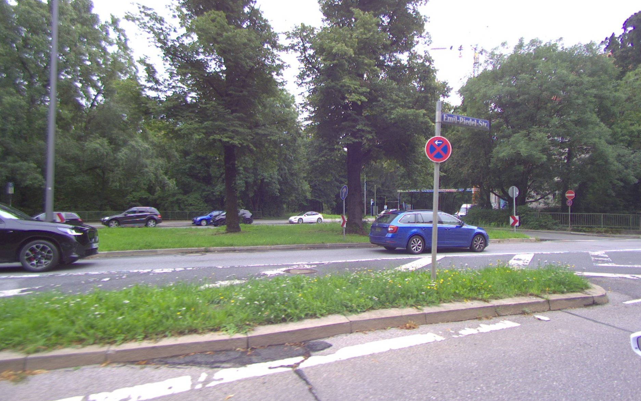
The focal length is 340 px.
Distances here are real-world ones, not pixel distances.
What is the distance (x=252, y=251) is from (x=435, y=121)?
7742 millimetres

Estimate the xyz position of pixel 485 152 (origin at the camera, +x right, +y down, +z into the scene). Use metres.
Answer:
(14.88, -4.19, 30.47)

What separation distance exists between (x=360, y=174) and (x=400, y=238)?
1175cm

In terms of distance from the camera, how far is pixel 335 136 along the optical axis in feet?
52.2

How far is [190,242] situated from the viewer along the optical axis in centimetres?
1215

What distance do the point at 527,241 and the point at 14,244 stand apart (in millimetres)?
18491

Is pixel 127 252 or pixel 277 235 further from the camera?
pixel 277 235

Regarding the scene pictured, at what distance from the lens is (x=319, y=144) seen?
16685 mm

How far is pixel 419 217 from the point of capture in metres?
11.9

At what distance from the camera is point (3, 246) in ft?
24.4

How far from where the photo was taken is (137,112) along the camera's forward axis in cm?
1731

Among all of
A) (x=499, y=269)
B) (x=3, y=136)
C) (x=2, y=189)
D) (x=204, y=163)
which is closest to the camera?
(x=499, y=269)

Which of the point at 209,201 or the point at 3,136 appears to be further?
the point at 209,201

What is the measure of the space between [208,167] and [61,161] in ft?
49.3

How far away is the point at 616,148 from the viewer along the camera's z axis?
22738 mm

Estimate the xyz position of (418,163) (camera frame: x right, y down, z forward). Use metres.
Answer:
(4.83, -1.75, 16.65)

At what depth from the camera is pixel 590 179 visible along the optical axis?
28.3m

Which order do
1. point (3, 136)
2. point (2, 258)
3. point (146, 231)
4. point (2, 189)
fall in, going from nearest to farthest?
point (2, 258)
point (146, 231)
point (3, 136)
point (2, 189)

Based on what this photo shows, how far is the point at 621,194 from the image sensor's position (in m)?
30.1

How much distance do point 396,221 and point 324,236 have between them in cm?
404

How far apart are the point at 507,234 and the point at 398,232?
9554mm

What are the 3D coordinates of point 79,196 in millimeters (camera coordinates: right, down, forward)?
(-24748, -390, 34635)

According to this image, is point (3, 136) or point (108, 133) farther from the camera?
point (108, 133)
